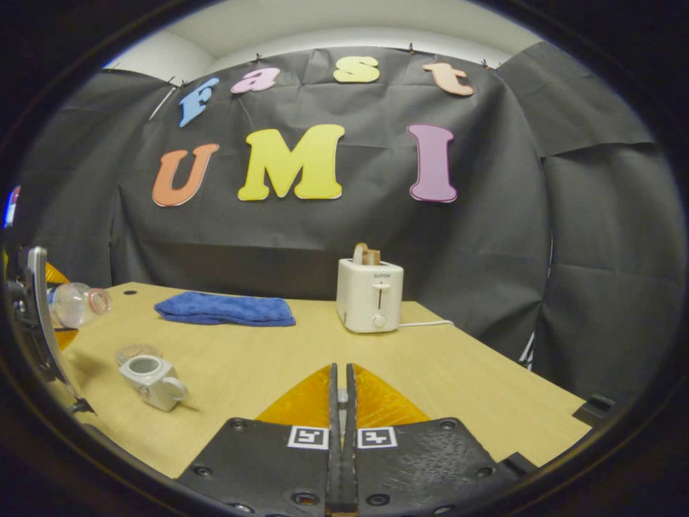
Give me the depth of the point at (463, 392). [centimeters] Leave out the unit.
25.7

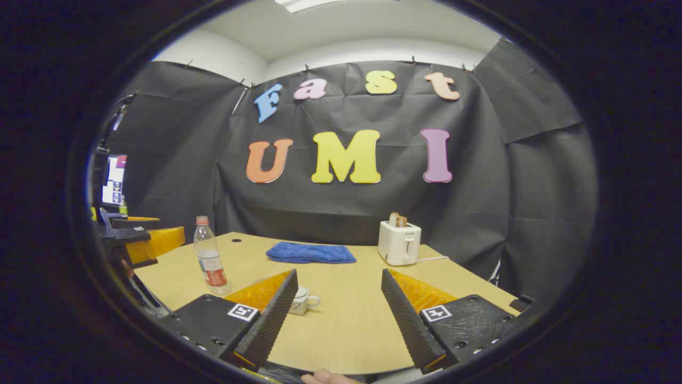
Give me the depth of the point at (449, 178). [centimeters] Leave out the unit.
72.1

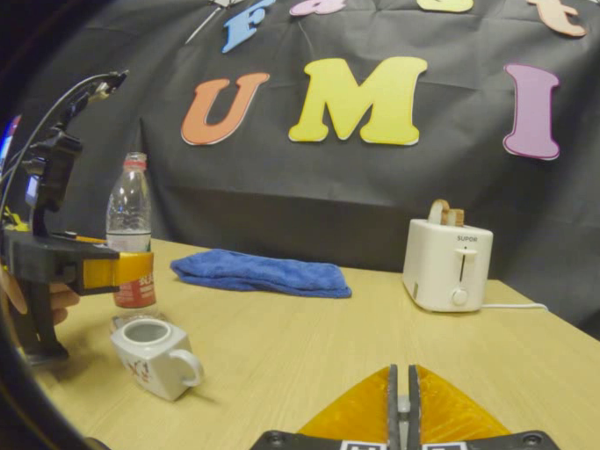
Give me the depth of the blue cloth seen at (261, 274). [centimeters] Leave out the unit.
54.5

